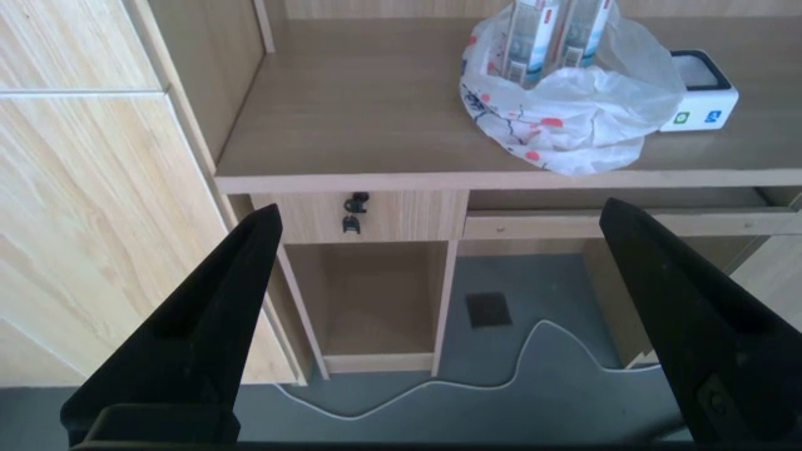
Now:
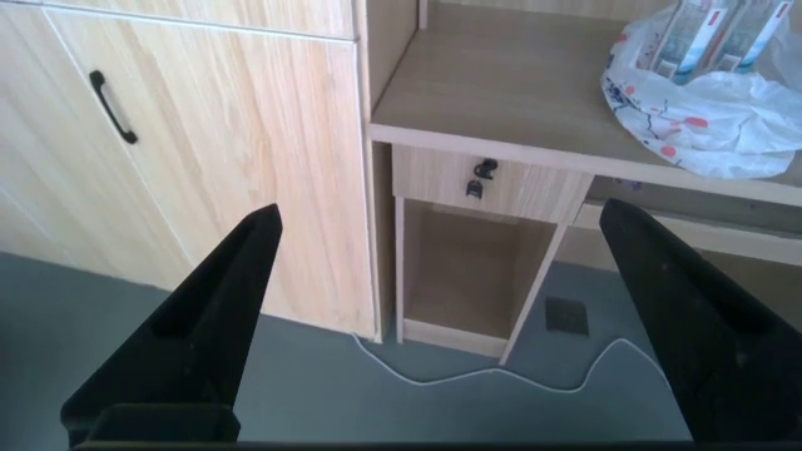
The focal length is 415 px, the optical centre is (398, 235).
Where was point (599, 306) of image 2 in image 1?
[517, 293]
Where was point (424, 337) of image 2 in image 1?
[350, 368]
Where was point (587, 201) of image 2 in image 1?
[469, 214]
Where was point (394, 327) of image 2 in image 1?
[316, 366]
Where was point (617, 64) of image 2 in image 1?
[469, 71]
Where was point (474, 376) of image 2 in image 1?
[408, 395]
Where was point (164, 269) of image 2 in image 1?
[26, 368]
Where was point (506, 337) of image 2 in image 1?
[431, 350]
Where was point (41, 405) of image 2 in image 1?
out of view
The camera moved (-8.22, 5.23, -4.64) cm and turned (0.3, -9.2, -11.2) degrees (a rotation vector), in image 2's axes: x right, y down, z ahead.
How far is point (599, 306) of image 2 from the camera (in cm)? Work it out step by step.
Same point in image 1: (517, 293)
Lens distortion: small
Corrected for the turn = (517, 293) rotated by (-0.3, 9.2, 11.2) degrees = (578, 329)
Disparity in y = 329 - 306 = 23 px
Pixels from centre = 329 - 235 = 94 px
Depth = (focal length × move down - pixels from centre × move ahead) / disparity = (415 × 5.23 - 94 × (-4.64)) / 23 = (2170.45 - (-436.16)) / 23 = 2606.61 / 23 = 113.3 cm
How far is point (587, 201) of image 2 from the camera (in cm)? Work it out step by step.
Same point in image 1: (469, 214)
Lens distortion: small
Corrected for the turn = (469, 214) rotated by (-0.3, 9.2, 11.2) degrees = (542, 237)
Disparity in x = 542 - 587 = -45 px
Pixels from centre = 542 - 398 = 144 px
Depth = (focal length × move right - pixels from centre × move ahead) / disparity = (415 × (-8.22) - 144 × (-4.64)) / (-45) = (-3411.3 - (-668.16)) / (-45) = -2743.14 / (-45) = 61.0 cm
